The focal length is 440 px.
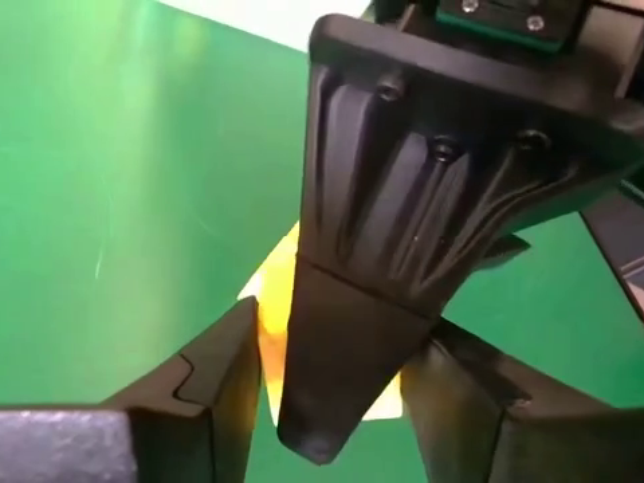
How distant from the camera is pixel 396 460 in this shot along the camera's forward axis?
0.674ft

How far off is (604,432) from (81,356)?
17.5 centimetres

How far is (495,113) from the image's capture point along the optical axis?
0.217 feet

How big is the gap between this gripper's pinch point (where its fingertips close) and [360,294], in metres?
0.032

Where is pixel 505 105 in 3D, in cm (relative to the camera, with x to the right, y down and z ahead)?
(2.6, -2.0, 6.5)

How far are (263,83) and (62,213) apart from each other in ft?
0.570

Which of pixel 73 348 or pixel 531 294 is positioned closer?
pixel 73 348

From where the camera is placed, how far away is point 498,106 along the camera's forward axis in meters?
0.065

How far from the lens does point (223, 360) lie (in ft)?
0.230

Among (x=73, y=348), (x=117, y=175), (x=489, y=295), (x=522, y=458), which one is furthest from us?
(x=489, y=295)

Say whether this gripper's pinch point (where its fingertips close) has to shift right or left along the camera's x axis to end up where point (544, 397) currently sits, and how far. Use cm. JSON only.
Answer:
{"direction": "right", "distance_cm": 2.9}

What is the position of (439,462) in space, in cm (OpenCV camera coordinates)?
(2.1, 4.1, 8.1)

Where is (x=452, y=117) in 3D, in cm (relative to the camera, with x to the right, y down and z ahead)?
(2.0, -1.9, 7.0)

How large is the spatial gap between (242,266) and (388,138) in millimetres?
159

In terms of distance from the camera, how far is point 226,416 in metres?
0.066

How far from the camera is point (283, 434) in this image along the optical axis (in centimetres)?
8.5

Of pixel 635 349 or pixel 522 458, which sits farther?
pixel 635 349

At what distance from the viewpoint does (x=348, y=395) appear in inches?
3.21

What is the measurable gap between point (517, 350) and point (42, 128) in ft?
1.001

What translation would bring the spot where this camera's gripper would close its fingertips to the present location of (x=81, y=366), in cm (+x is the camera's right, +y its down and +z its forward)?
(-9.7, 2.9, 5.4)

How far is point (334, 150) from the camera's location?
78 millimetres

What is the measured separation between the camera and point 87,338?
171mm

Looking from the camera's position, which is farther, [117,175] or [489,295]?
[489,295]

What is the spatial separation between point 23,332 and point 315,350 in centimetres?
14.1

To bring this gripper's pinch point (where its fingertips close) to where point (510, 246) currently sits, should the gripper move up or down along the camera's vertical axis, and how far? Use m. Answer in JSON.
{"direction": "up", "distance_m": 0.019}

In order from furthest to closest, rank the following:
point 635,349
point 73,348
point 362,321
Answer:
point 635,349 > point 73,348 > point 362,321

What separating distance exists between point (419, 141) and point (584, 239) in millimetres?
396
